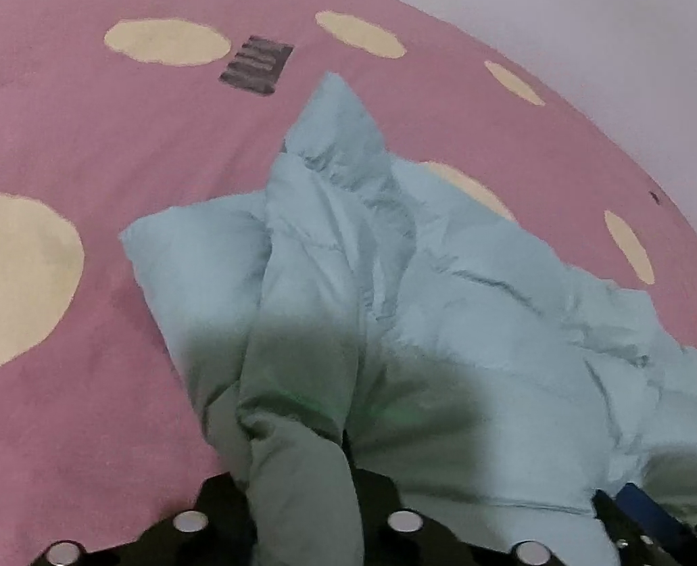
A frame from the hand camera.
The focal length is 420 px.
Comparing pixel (x=460, y=177) and pixel (x=97, y=331), the smaller distance from the camera belongs to pixel (x=97, y=331).
The nearer to the camera, of pixel (x=224, y=127) and pixel (x=296, y=241), is pixel (x=296, y=241).
The camera's distance to pixel (x=463, y=11) comes out to 62 centimeters.
